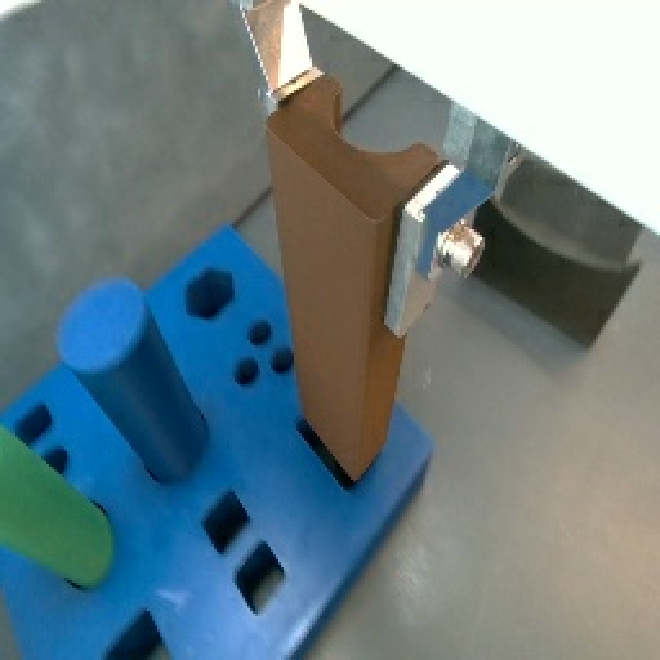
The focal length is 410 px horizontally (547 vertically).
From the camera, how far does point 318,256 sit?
5.64 inches

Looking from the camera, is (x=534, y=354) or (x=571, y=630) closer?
(x=571, y=630)

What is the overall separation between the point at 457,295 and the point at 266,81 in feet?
0.919

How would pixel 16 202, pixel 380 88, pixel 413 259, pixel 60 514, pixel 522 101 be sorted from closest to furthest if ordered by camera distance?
pixel 522 101, pixel 413 259, pixel 60 514, pixel 16 202, pixel 380 88

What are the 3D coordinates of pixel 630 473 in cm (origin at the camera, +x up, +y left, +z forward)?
(-7.6, -22.3, 28.9)

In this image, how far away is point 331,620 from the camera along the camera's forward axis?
25.8 centimetres

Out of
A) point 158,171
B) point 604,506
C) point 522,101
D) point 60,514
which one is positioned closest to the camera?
point 522,101

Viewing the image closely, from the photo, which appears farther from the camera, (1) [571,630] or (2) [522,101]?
(1) [571,630]

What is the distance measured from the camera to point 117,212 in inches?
14.27

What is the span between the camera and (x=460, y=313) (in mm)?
363

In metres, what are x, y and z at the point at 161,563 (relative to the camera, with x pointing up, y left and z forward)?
(-0.101, 0.094, 0.233)

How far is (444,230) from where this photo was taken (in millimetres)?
111

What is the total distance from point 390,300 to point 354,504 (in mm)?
138

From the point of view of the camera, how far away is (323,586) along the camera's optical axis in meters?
0.223

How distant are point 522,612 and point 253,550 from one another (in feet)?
0.565

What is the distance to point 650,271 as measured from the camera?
0.369 metres

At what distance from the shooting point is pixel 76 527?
0.206 meters

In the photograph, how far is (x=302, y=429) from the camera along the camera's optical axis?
0.283m

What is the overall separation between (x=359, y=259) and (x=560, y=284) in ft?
0.896

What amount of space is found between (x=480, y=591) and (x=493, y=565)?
0.016 metres

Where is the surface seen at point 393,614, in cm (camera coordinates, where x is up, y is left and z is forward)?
(-13.6, -4.6, 25.8)

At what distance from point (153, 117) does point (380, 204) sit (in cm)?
34.5
